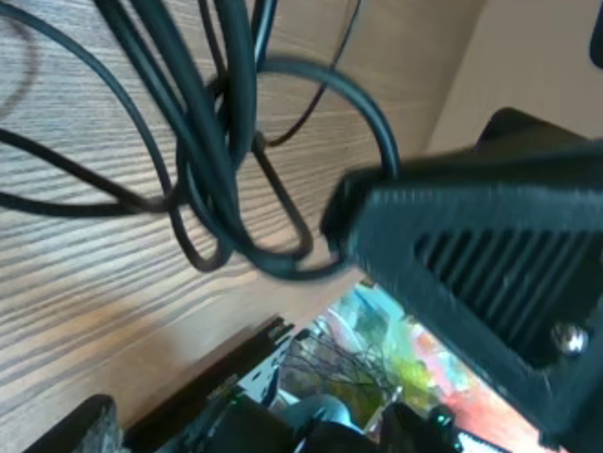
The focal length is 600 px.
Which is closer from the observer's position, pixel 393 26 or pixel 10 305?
pixel 10 305

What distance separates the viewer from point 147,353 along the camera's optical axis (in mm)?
389

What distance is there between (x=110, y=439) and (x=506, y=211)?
0.085m

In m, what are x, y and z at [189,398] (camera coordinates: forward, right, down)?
(0.461, -0.088, 0.135)

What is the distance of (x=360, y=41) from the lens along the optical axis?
48.0cm

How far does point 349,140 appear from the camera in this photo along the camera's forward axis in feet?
1.850

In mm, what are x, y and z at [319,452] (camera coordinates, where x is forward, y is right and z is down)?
(445, 13, 167)

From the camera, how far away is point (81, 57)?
0.230 meters

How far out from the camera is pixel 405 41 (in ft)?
1.919

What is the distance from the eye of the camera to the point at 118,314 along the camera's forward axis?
0.336m

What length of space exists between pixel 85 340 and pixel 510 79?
0.694 metres

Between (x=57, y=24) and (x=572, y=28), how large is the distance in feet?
2.411

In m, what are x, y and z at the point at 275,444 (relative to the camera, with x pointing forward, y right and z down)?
(0.460, -0.021, 0.168)

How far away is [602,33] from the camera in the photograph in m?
0.162

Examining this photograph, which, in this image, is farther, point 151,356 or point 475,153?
point 151,356

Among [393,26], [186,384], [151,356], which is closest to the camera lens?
[151,356]

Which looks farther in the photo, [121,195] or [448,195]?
[121,195]

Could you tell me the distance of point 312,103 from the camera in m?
0.454

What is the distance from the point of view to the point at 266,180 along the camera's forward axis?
439mm

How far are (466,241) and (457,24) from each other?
0.679m

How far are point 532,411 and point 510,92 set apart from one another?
2.475 ft

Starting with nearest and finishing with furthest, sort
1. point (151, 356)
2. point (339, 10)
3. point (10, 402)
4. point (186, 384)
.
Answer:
point (10, 402)
point (151, 356)
point (339, 10)
point (186, 384)

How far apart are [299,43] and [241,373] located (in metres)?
0.277
